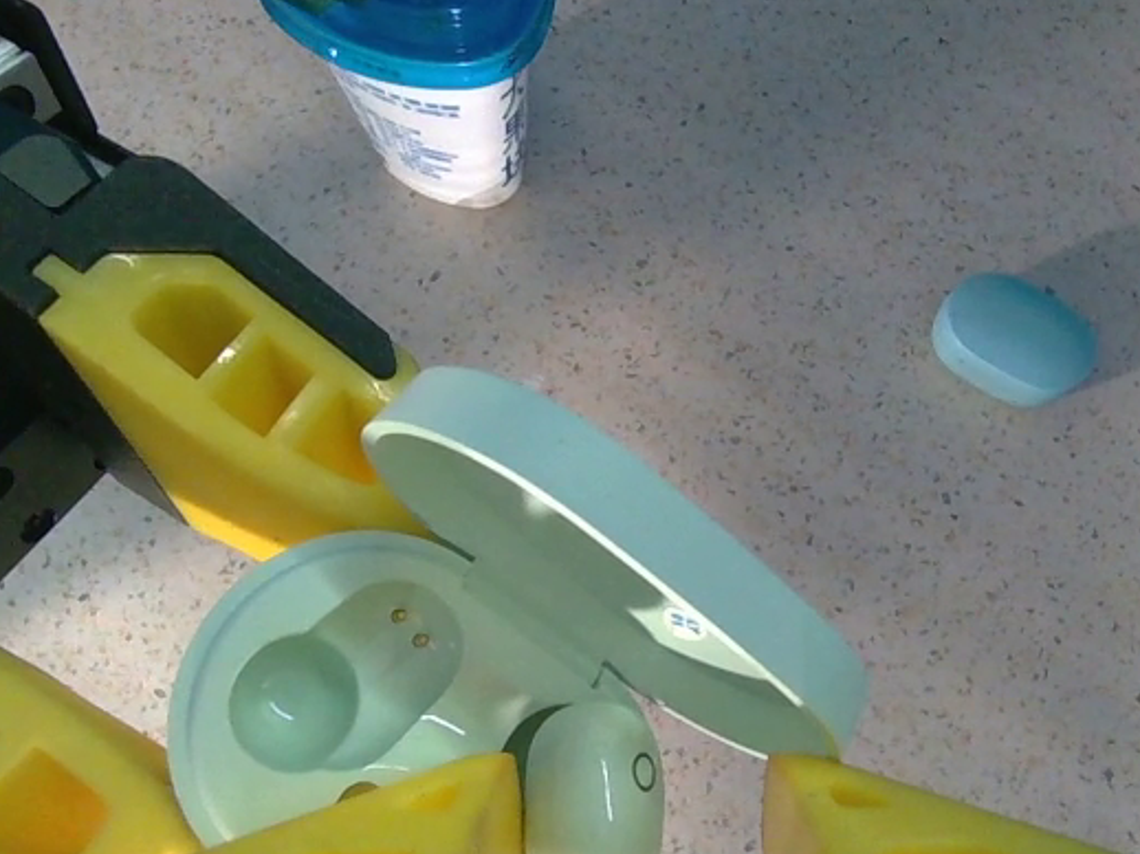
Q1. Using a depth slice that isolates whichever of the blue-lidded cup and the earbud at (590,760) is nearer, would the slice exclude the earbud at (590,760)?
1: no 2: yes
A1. 1

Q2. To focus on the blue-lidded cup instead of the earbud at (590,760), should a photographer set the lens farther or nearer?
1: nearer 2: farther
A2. 2

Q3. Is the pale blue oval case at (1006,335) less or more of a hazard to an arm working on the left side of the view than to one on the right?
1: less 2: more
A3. 1

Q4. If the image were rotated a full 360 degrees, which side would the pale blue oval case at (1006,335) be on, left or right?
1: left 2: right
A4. 2

